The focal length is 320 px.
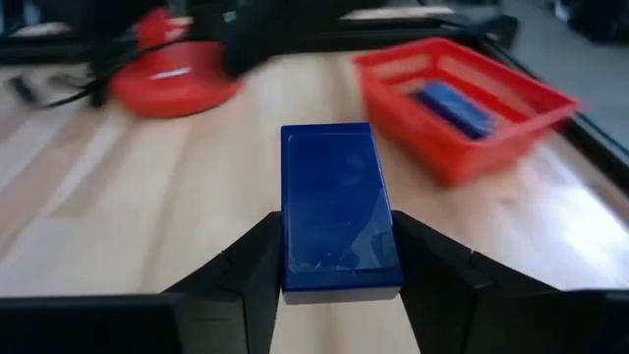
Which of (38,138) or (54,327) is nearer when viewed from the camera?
(54,327)

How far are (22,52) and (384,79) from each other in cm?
49.0

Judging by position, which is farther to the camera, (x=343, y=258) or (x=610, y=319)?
(x=343, y=258)

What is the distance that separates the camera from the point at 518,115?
0.895ft

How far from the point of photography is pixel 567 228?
220 mm

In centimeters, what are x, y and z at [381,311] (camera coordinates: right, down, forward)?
(4.0, 7.8, 18.2)

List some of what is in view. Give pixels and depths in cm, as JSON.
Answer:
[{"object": "red tray", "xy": [511, 88], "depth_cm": 27.6}, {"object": "navy block", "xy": [338, 201], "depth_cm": 9.9}]

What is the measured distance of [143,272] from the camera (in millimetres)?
204

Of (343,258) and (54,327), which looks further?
(343,258)

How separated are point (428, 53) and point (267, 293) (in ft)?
1.074

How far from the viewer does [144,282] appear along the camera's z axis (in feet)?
0.651

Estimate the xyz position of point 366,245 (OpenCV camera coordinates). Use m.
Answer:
(0.015, 0.020, 0.091)

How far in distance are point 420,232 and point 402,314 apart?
4.57 inches

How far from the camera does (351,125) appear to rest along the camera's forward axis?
0.385 ft

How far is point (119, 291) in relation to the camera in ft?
0.638

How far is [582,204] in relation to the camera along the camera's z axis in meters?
0.236

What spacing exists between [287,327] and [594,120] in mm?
316

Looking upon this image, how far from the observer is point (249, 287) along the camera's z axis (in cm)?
6.4
